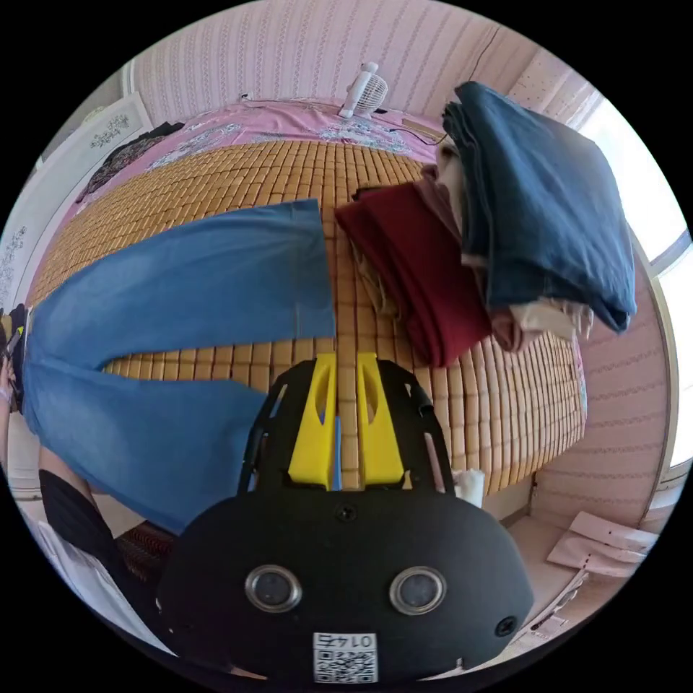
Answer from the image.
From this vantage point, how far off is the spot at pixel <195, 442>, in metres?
0.212m

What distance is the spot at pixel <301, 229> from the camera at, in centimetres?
32.2cm

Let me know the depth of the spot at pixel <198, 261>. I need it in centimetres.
27.3cm

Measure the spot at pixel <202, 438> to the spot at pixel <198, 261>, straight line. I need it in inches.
11.2in

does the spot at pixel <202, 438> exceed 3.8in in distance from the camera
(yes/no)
yes

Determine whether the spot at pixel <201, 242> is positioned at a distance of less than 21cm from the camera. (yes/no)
no

